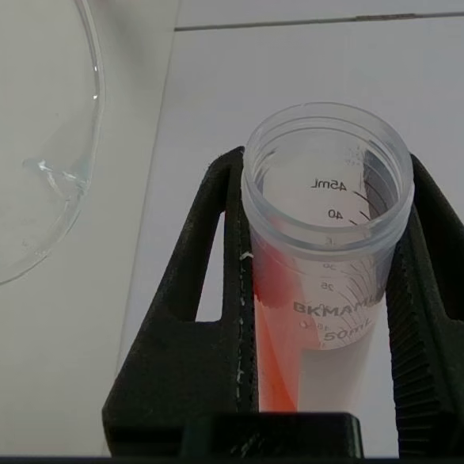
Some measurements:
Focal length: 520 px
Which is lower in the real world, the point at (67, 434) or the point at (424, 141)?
point at (67, 434)
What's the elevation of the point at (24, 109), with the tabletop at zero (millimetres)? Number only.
0
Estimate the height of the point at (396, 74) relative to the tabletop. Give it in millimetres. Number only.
181
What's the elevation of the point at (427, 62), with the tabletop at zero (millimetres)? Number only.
203
